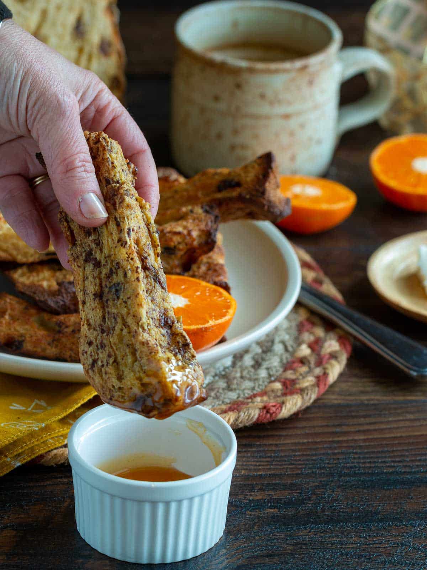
The true width of the white ceramic ramekin located at x=150, y=503 is 6.6 centimetres.
In the real scene, the white ceramic ramekin located at x=150, y=503 and the sliced orange located at x=315, y=203 are separated by 34.8 centimetres, point to point.
In this image, the depth of the white ceramic ramekin located at x=150, y=503 is roughly 41.6 centimetres.
